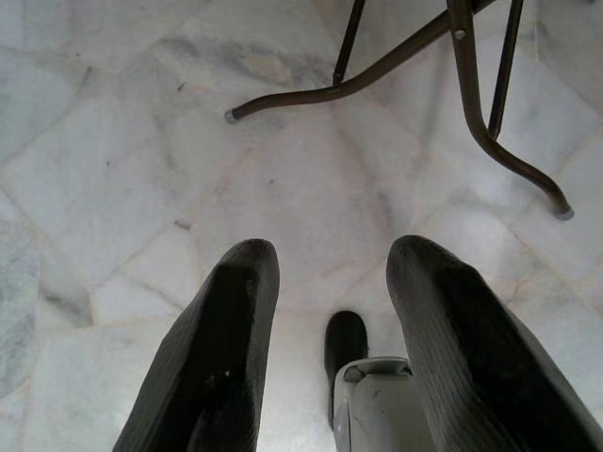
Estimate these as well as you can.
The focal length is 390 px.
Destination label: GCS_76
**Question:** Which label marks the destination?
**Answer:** GCS_76

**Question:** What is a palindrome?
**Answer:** It is a word or phrase that reads the same forwards and backwards.

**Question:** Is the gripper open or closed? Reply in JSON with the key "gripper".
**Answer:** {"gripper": "open"}

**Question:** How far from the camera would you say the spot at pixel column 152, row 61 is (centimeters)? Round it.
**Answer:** Approximately 74 cm.

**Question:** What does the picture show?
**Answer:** Two dark gripper fingers reach over a pale stone floor, with brown metal furniture legs at the top and a whitish object with a dark rounded end at the bottom.

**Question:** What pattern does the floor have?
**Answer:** It has grey, marble-like veining across irregularly shaped pale pieces.

